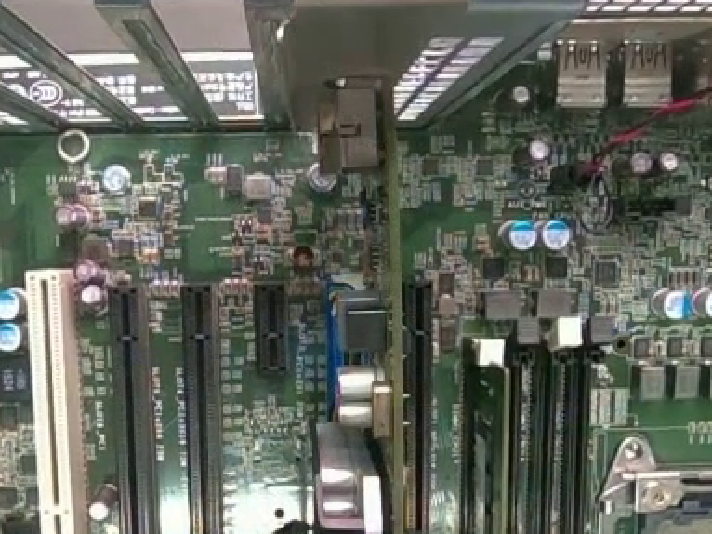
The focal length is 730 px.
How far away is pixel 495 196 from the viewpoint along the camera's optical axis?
8.49 inches

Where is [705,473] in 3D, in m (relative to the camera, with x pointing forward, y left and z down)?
(0.221, -0.105, 0.062)

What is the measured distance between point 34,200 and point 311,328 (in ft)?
0.28

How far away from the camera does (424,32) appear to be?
0.385ft

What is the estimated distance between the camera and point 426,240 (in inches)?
8.43

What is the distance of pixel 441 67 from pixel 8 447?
16.0cm

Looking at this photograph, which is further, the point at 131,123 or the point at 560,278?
the point at 560,278

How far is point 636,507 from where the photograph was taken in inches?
8.58

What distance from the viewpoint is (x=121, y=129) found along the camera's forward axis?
8.01 inches

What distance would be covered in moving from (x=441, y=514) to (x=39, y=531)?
0.12m

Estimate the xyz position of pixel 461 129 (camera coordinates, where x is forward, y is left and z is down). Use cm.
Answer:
(21.4, -3.0, -3.9)

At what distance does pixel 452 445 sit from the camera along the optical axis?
21.5 cm

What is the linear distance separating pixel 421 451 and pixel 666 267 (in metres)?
0.09

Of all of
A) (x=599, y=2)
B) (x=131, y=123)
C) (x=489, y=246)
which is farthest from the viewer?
(x=489, y=246)

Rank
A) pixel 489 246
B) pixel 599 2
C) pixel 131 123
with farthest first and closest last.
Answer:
pixel 489 246
pixel 131 123
pixel 599 2

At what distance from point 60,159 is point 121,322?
4.9 cm

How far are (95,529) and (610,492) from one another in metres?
0.15

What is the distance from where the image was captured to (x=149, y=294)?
0.21m

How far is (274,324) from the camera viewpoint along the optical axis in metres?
0.21

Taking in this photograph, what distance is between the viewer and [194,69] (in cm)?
14.2

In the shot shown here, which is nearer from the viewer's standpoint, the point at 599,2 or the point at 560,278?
the point at 599,2

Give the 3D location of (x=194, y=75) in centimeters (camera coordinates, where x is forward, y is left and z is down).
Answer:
(14.7, 3.2, -3.8)
